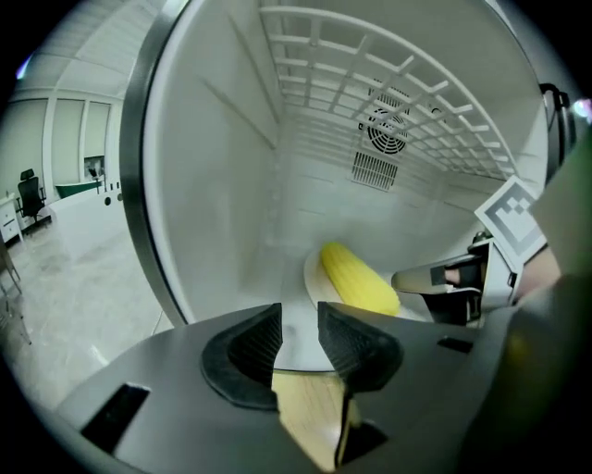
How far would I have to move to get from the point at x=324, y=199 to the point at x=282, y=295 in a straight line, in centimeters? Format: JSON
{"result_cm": 18}
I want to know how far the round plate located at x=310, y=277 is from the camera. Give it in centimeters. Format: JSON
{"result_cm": 21}
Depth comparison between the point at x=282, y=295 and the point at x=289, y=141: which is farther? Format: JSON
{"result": "point at x=289, y=141"}
